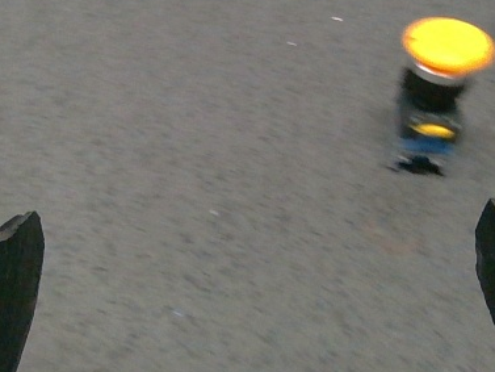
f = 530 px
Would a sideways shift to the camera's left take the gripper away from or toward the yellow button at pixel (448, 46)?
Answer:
away from
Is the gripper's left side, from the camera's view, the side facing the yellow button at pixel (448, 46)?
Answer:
no
